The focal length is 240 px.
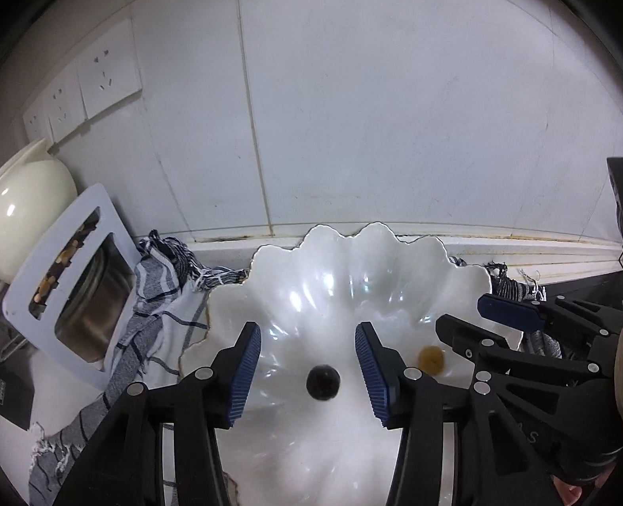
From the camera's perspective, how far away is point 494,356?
7.6 centimetres

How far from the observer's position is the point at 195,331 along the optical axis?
0.792 ft

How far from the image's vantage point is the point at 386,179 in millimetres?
232

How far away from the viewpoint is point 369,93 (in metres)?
0.172

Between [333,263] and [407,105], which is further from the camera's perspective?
[333,263]

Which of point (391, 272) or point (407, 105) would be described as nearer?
point (407, 105)

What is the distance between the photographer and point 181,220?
0.267 meters

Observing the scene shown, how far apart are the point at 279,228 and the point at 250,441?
220 mm

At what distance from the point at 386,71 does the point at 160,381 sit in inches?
13.98

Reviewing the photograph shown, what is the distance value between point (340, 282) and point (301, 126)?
158mm

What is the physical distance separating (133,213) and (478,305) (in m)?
0.383

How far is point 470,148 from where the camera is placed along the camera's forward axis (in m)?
0.196

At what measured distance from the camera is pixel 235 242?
0.281 metres

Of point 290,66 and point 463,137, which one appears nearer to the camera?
point 290,66

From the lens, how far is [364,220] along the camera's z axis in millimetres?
269

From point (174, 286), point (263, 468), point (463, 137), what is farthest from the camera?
point (174, 286)

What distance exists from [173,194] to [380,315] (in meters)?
0.264

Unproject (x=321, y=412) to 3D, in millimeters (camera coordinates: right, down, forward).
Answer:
(9, 135, 174)

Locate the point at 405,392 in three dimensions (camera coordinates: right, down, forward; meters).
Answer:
(0.033, 0.048, 0.071)

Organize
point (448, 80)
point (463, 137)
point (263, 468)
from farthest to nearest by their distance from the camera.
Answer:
point (463, 137) > point (448, 80) > point (263, 468)

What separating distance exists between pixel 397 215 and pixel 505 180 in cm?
15.2

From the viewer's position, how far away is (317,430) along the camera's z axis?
16.2 centimetres

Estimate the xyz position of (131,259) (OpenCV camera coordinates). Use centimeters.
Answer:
(-22.9, 0.5, 24.9)
